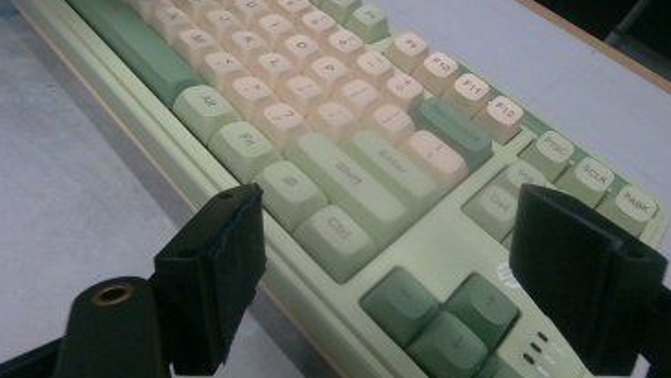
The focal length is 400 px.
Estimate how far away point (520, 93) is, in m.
0.28
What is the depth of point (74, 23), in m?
0.17
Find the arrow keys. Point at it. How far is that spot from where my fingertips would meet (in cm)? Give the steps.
Where the fingertips would meet: at (388, 222), depth ≈ 11.2 cm
Arrow keys: at (450, 332), depth ≈ 11.4 cm
Ahead = object depth − fingertip depth = 11.4 − 11.2 = 0.2 cm
Right of the fingertips ≈ 1.8 cm
Down from the fingertips ≈ 3.2 cm
Total distance = √(ahead² + right² + down²) = √(0.2² + 1.8² + 3.2²) = 3.7 cm
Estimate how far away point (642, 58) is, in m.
1.37
